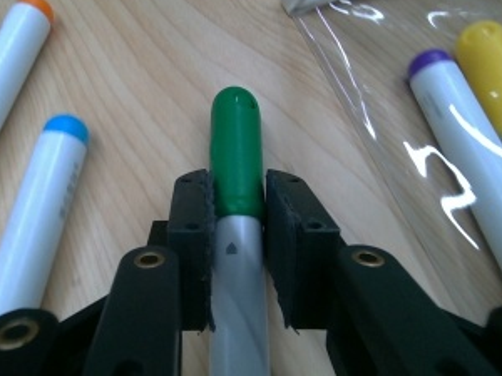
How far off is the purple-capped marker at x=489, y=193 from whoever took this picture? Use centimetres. 10.9
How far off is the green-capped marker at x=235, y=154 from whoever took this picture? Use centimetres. 9.4
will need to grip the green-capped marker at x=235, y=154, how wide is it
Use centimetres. 1.4
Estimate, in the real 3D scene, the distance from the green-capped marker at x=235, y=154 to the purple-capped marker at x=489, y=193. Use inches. 3.2
